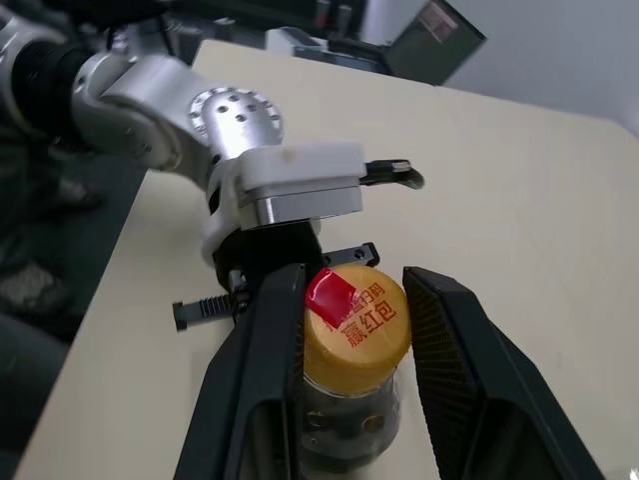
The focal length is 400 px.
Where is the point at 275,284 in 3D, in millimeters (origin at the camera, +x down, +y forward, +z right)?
(10, 84, -8)

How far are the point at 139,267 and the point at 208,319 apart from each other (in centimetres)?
13.7

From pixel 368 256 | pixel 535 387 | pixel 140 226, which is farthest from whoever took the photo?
pixel 140 226

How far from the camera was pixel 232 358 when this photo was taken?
66 mm

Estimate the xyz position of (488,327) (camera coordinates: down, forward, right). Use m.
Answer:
(0.016, 0.071, 0.032)

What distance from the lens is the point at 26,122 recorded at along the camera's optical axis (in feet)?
0.803

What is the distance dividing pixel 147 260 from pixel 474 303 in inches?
10.37

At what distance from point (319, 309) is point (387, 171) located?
0.086 meters

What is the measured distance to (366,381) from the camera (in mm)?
97

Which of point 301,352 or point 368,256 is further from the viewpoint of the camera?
point 368,256

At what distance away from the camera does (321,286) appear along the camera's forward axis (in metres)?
0.093

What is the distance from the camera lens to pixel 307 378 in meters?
0.112

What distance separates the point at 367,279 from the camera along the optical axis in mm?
96

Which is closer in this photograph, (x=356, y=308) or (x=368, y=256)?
(x=356, y=308)

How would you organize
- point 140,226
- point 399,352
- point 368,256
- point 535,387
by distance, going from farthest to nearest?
point 140,226, point 368,256, point 399,352, point 535,387

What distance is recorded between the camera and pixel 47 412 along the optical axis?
0.677 ft

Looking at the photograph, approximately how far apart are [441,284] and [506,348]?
20mm

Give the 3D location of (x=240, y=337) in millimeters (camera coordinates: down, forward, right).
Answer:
(18, 70, -13)

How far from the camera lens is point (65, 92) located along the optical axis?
0.223m

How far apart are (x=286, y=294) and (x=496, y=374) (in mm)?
40

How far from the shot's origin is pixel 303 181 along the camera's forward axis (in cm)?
12.9

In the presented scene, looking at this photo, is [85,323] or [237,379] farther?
[85,323]

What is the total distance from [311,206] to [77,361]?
0.189m
